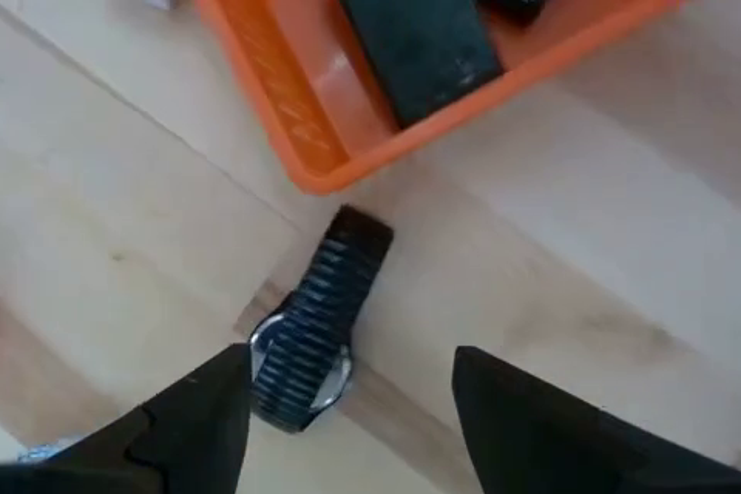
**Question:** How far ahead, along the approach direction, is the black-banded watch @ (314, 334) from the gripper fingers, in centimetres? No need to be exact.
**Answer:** 4

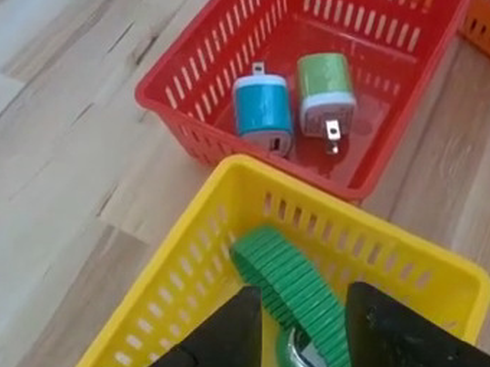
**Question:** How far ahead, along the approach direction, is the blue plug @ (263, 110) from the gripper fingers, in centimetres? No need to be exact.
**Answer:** 14

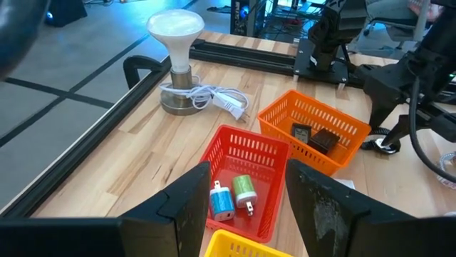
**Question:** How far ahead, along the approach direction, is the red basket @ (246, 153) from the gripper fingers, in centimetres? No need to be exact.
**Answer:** 24

